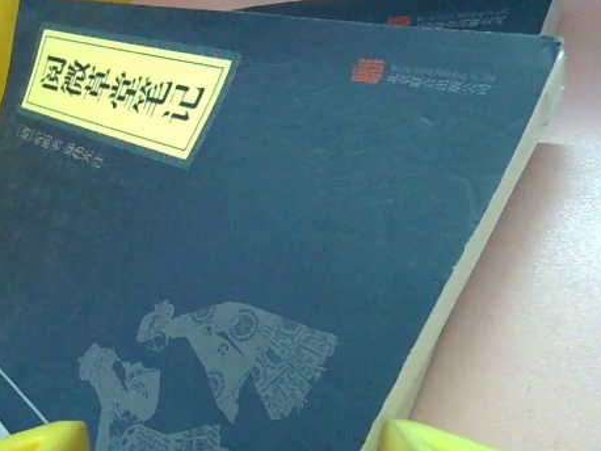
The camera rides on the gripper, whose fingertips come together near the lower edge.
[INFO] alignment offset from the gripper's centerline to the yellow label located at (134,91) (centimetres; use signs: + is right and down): -3.0, -4.8
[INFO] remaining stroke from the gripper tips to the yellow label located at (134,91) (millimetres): 95
